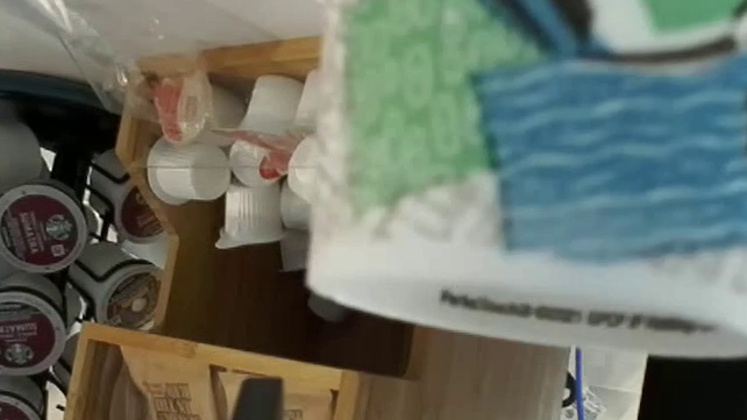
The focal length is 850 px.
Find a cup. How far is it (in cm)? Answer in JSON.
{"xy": [254, 203], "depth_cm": 42.5}
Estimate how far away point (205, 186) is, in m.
0.42
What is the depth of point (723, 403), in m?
0.33
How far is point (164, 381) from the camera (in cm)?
38.4
